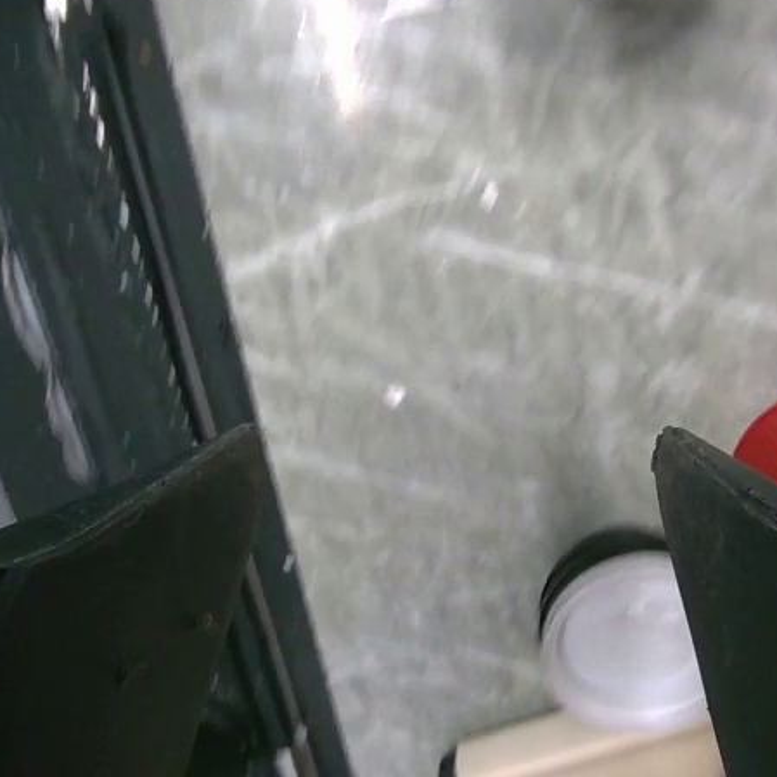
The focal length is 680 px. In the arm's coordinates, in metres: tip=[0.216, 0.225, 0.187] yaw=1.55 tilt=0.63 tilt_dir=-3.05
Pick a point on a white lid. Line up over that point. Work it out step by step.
White lid: at (618, 660)
Going straight down, the gripper lands at: (508, 305)
Offset right in the picture ≈ 0.055 m
Offset up in the picture ≈ -0.164 m
Picture right, in the arm's axes = (cos(yaw), sin(yaw)) = (cos(1.55), sin(1.55)) = (0.021, 1.000)
Picture up, in the arm's axes = (-sin(yaw), cos(yaw)) = (-1.000, 0.021)
Move = offset right * picture right + offset up * picture up = 0.055 * (0.021, 1.000) + (-0.164) * (-1.000, 0.021) = (0.165, 0.052) m
Target = tip + move = (0.216, 0.225) + (0.165, 0.052) = (0.381, 0.277) m
Distance to move = sqrt(0.165^2 + 0.052^2) = 0.173 m
Lined up to begin with (within 0.02 m)? 0.173 >= 0.02, so no
